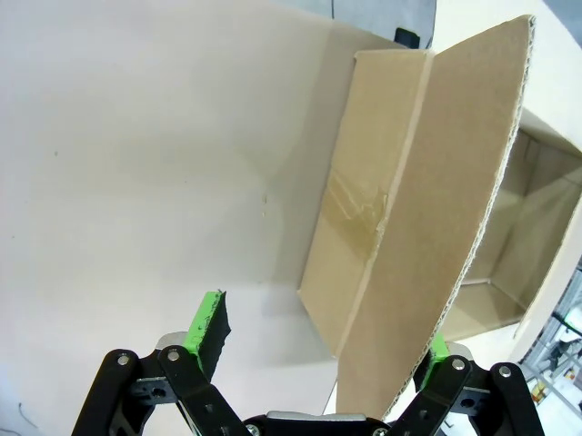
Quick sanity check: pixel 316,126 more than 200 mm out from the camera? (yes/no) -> yes
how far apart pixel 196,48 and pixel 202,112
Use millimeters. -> 53 mm
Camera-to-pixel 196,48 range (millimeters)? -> 228 mm
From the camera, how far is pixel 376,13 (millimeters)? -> 257 mm
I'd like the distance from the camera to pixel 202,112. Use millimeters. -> 251 mm
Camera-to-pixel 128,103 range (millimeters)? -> 229 mm
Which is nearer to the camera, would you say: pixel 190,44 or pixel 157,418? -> pixel 190,44
